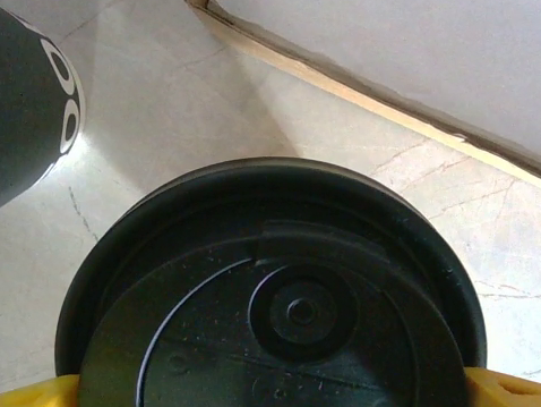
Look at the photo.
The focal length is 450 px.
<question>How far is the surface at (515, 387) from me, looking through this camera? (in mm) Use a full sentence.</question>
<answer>The distance between the lens and the surface at (515, 387) is 79mm.</answer>
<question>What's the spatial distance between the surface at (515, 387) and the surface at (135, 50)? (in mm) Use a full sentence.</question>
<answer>Taking depth into account, the surface at (515, 387) and the surface at (135, 50) are 168mm apart.</answer>
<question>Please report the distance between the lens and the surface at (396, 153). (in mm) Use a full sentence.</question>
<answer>The photo places the surface at (396, 153) at a depth of 190mm.</answer>
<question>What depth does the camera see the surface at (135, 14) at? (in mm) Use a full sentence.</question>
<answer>The camera sees the surface at (135, 14) at a depth of 175mm.</answer>
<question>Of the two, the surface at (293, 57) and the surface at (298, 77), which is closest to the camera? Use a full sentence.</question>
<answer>Comparing how far the surface at (293, 57) and the surface at (298, 77) are from the camera, the nearer is the surface at (293, 57).</answer>
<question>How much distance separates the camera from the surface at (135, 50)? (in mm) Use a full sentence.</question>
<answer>The surface at (135, 50) is at a depth of 178mm.</answer>
